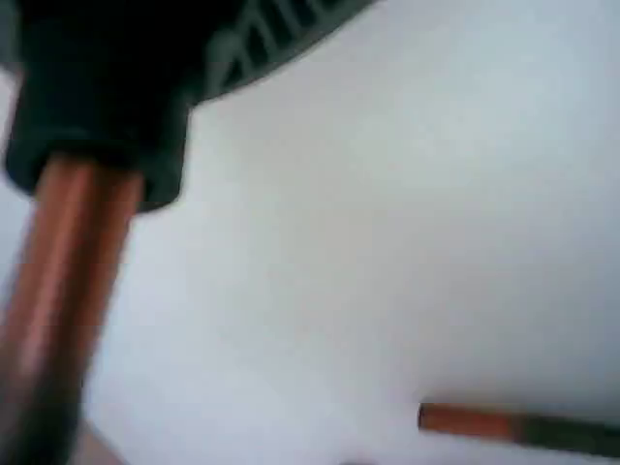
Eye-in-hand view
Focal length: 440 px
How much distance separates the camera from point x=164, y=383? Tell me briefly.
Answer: 22 cm or so.
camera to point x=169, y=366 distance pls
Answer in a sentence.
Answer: I'd say 23 cm.
